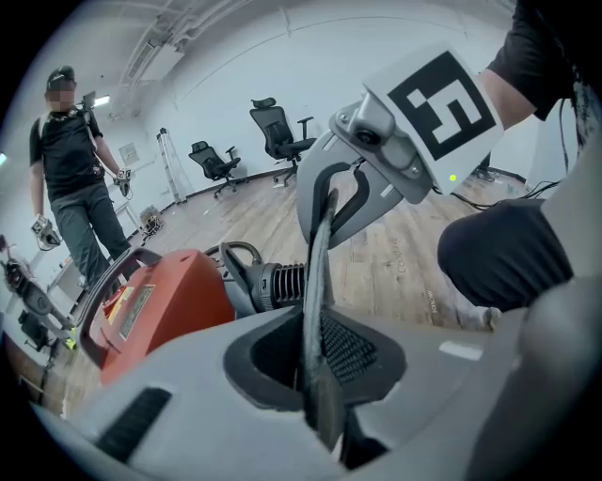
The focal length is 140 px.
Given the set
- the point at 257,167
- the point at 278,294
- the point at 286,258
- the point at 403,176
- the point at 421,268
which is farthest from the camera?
the point at 257,167

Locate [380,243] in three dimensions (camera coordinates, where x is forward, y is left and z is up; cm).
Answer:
(64.7, -36.7, -2.9)

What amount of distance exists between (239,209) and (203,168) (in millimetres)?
1558

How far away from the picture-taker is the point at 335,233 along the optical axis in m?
0.143

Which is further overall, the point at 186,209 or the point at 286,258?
the point at 186,209

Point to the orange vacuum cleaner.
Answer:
(160, 302)

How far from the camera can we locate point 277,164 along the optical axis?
2313 mm

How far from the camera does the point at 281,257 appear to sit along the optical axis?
0.737 metres

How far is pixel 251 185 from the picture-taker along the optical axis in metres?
2.229

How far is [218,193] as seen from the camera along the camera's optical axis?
250.8cm

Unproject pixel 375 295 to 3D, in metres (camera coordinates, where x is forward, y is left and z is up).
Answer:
(0.460, -0.254, -0.208)

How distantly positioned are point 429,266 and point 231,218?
1.536 metres

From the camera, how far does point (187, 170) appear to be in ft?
9.077

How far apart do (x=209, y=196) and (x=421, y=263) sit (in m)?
3.322

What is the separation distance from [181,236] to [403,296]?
2039 mm

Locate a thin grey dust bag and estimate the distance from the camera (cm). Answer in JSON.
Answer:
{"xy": [315, 272], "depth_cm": 11.1}

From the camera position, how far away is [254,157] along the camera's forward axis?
2296mm

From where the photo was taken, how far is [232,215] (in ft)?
4.480

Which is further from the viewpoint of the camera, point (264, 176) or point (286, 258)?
point (264, 176)
